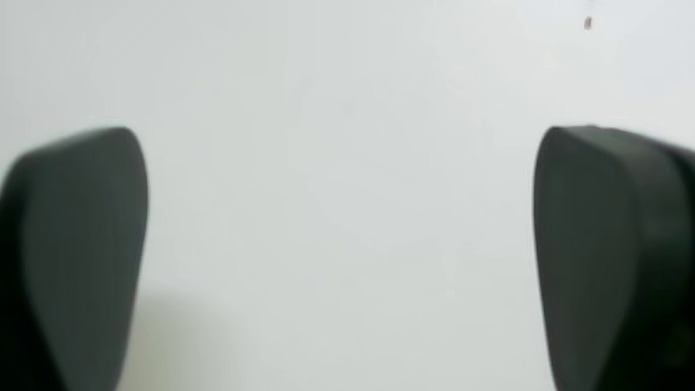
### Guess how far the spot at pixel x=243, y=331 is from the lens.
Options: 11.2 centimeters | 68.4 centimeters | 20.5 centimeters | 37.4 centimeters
20.5 centimeters

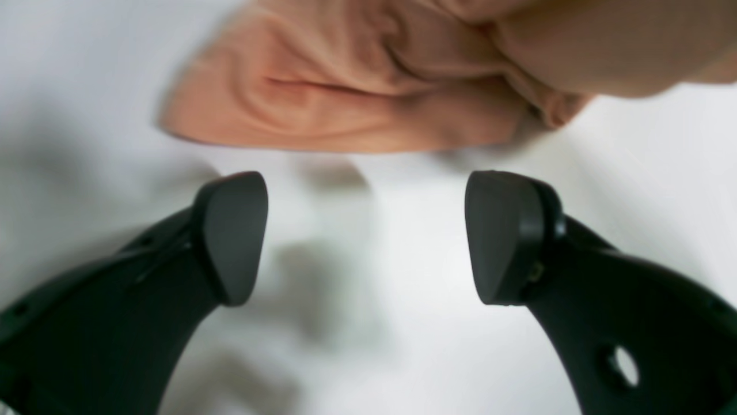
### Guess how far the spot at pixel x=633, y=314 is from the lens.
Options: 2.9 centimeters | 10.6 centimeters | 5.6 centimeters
5.6 centimeters

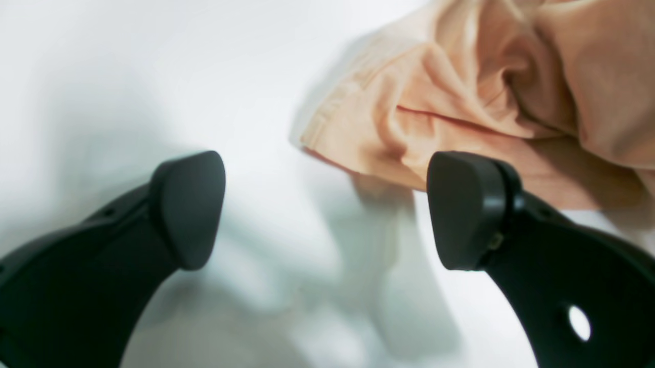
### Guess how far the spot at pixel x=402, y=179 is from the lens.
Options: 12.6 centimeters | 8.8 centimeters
12.6 centimeters

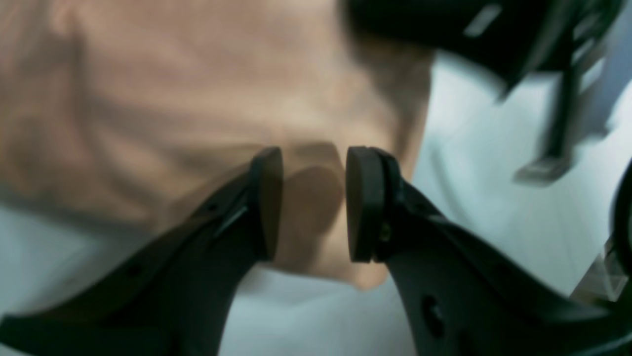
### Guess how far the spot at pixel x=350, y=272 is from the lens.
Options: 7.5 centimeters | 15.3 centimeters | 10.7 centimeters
15.3 centimeters

